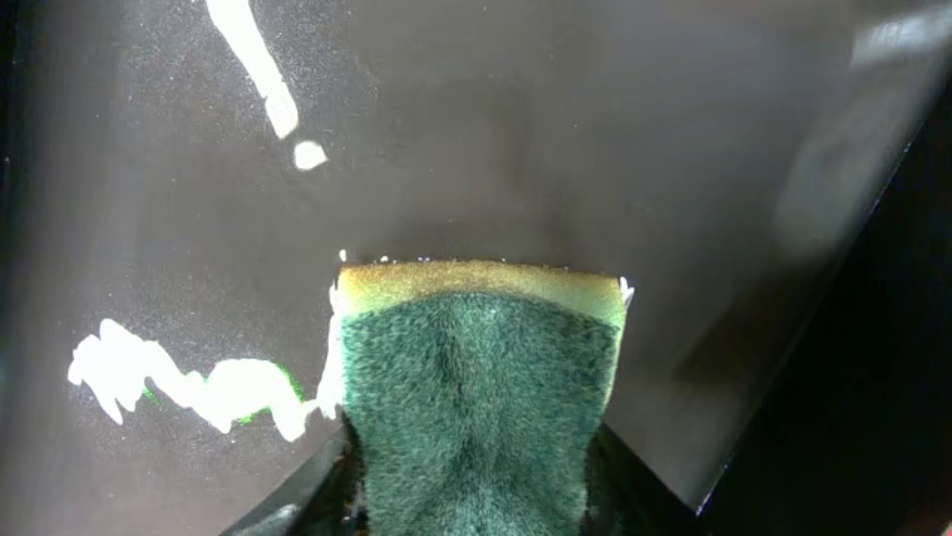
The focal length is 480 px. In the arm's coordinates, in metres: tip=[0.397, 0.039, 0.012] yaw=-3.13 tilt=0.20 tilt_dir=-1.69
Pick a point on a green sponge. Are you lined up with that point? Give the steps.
Green sponge: pixel (473, 341)
Spot straight below the gripper: (473, 439)
Error right in the image: about 0.000 m
Error up in the image: about 0.023 m
Image right, in the arm's axes = (cos(yaw), sin(yaw)) = (cos(-3.13), sin(-3.13)) = (-1.000, -0.012)
Image up, in the arm's axes = (-sin(yaw), cos(yaw)) = (0.012, -1.000)
Move = error right * image right + error up * image up = 0.000 * (-1.000, -0.012) + 0.023 * (0.012, -1.000) = (0.000, -0.023) m
New position = tip + move = (0.397, 0.039) + (0.000, -0.023) = (0.397, 0.016) m
Length of the move = sqrt(0.000^2 + (-0.023)^2) = 0.023 m
Lined up (within 0.02 m)? 0.023 >= 0.02, so no
